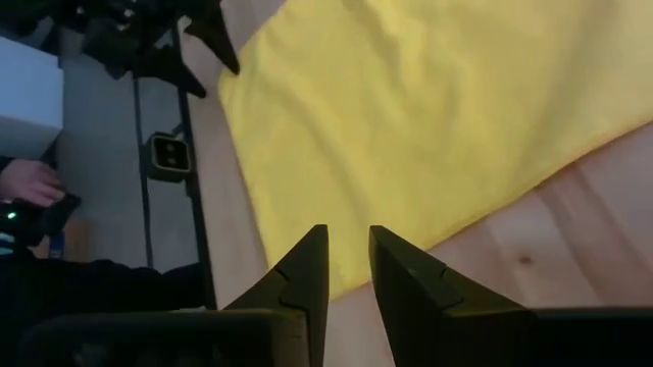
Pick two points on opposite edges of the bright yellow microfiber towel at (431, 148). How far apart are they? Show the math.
Real size ≈ 30.3 cm
Edges: (237, 148), (594, 148)
Apparent size = 594 − 237 = 357 px
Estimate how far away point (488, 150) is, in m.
0.214
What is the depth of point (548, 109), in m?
0.198
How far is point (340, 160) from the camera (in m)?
0.281
